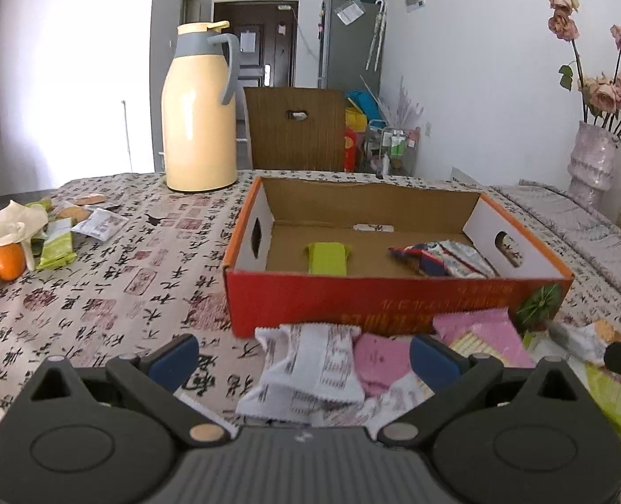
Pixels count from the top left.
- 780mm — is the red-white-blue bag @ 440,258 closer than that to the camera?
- Yes
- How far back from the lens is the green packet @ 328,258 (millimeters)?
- Somewhere near 350mm.
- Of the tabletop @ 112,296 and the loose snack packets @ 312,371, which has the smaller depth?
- That's the loose snack packets.
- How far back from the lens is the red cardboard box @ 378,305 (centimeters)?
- 24.8cm from the camera.
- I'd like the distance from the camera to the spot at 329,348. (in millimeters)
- The spot at 329,348 sits about 204mm away.
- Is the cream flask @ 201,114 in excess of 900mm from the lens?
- No
